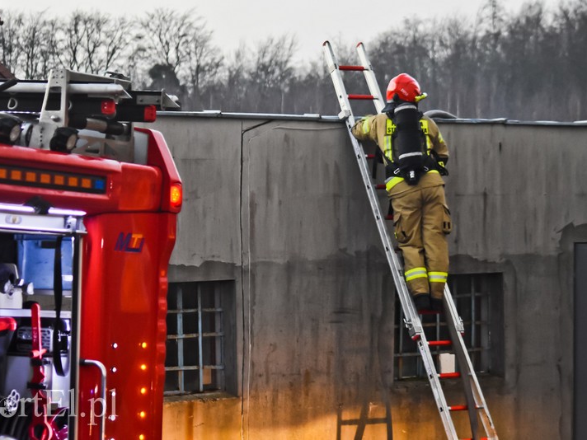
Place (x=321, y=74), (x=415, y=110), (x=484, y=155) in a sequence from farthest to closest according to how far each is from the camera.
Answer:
1. (x=321, y=74)
2. (x=484, y=155)
3. (x=415, y=110)

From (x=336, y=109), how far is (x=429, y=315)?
8.45 metres

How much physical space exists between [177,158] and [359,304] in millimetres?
2323

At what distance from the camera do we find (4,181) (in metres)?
7.80

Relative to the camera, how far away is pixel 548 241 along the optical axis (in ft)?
58.2

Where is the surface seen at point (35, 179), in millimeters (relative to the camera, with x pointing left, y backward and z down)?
(1120, -8152, -177)

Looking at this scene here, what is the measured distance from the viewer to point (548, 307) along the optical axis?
1770cm

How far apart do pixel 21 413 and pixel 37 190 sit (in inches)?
47.7

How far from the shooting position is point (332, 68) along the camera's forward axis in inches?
634

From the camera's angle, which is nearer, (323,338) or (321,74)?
(323,338)

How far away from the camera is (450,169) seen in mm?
16974

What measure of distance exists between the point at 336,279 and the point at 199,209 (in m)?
1.59

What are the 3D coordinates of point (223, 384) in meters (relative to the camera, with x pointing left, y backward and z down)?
(0.58, -15.45, 1.35)

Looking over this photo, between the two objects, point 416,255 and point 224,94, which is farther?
point 224,94

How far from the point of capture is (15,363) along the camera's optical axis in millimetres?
8925

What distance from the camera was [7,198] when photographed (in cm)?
788

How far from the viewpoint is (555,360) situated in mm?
17729

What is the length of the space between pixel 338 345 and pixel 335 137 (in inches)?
69.5

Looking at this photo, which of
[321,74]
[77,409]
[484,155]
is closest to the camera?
[77,409]

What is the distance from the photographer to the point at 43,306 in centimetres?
915

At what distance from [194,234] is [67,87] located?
5923 millimetres

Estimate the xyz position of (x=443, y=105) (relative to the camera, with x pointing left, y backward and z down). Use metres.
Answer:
(-2.24, -28.18, -1.71)

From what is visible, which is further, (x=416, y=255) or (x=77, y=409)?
(x=416, y=255)
